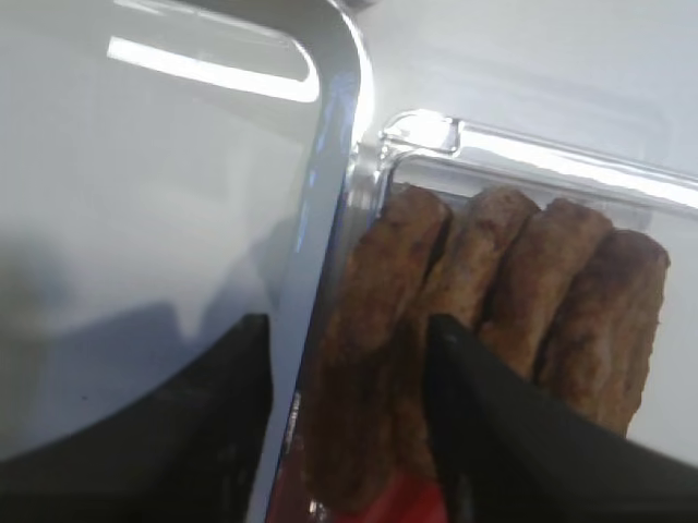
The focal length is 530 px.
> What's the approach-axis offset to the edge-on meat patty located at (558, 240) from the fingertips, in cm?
About 2.9 cm along the axis.
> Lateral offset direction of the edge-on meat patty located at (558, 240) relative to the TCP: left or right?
From what I can see, right.
